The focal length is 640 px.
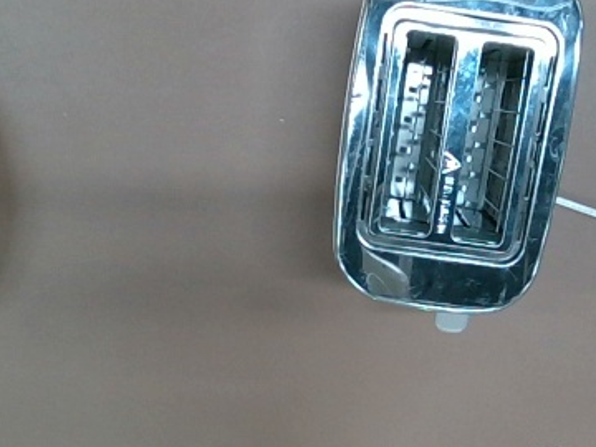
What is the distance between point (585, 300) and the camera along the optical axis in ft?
2.018

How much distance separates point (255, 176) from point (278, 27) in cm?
14.2

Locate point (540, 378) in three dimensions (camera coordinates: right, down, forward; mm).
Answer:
(251, 161, 636)

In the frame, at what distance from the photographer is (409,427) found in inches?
26.17

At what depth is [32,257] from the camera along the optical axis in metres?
0.683

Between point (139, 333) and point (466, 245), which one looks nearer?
point (466, 245)

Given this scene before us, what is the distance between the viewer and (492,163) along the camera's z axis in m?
0.510

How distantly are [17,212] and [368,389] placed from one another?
1.297 feet

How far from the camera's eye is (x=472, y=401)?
650mm

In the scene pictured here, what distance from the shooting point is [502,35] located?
0.412 metres

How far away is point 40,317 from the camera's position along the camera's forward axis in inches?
27.33

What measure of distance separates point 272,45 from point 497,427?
17.72 inches

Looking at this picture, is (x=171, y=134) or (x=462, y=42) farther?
(x=171, y=134)

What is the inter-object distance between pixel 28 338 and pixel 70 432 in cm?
11.1

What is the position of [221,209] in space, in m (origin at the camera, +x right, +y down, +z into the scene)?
(-0.074, -0.014, 0.647)

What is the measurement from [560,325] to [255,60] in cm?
39.9

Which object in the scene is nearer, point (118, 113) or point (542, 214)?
point (542, 214)

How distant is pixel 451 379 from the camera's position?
0.649 m

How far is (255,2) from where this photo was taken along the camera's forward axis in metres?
0.606

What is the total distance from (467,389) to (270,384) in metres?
0.205

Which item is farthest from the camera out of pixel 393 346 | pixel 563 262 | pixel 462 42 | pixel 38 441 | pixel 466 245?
pixel 38 441

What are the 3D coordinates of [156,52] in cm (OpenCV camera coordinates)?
(-13.1, -16.2, 62.7)

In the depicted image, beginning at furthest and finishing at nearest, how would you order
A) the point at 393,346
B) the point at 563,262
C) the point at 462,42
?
the point at 393,346, the point at 563,262, the point at 462,42
